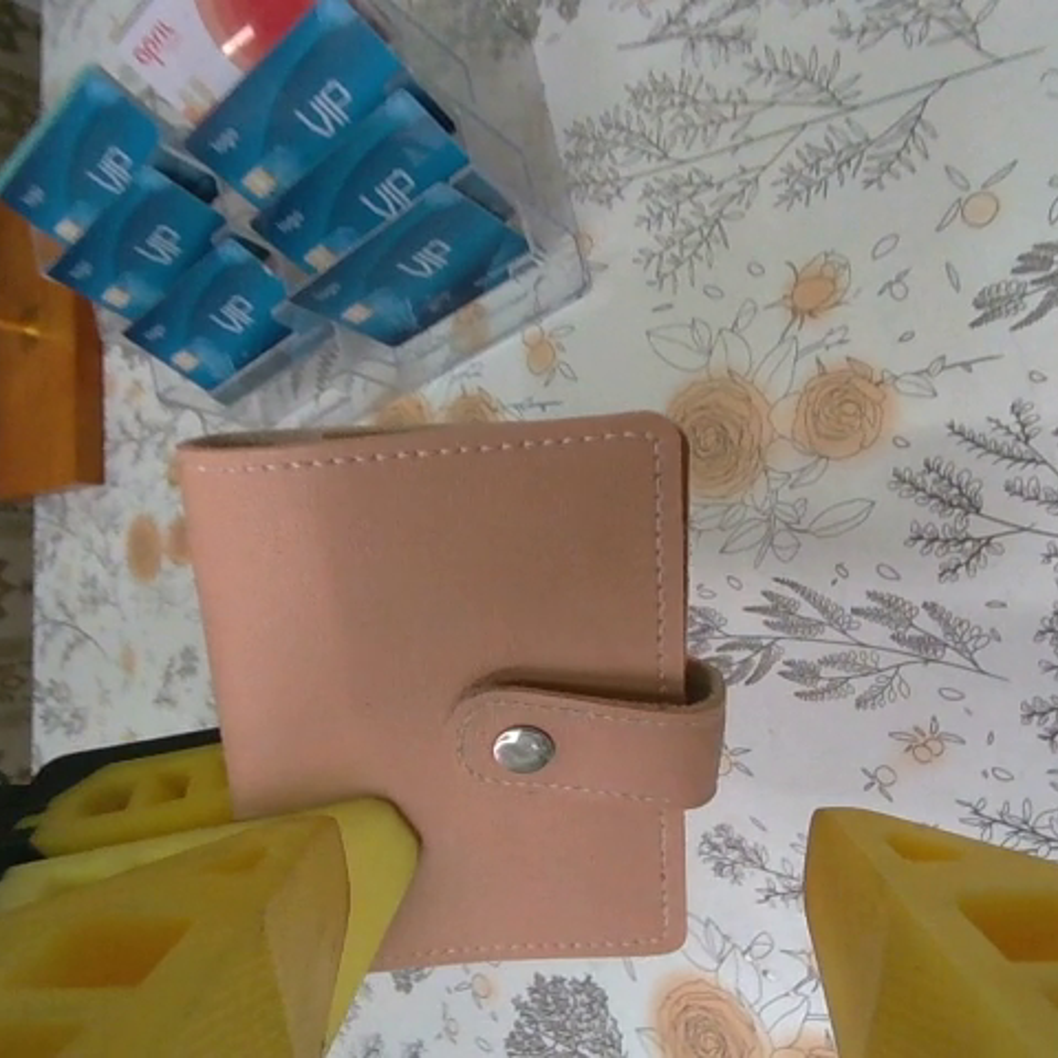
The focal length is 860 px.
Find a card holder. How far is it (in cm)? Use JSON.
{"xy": [448, 640], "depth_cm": 13.2}
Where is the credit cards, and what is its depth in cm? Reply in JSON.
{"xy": [263, 199], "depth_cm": 31.0}
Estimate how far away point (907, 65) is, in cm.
24.3
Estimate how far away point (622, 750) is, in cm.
13.6
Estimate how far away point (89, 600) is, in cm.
52.7
